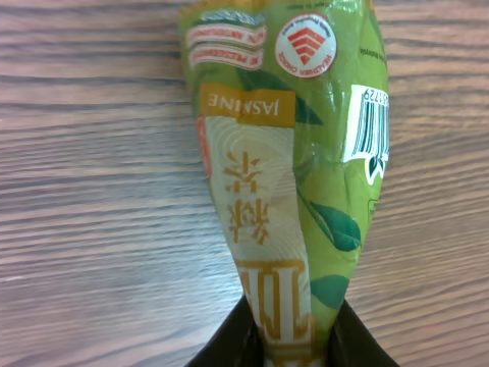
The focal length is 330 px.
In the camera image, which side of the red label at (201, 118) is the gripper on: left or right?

Right.

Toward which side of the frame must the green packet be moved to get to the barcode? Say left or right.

Right.

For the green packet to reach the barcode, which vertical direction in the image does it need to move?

Down.

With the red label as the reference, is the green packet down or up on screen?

Up.

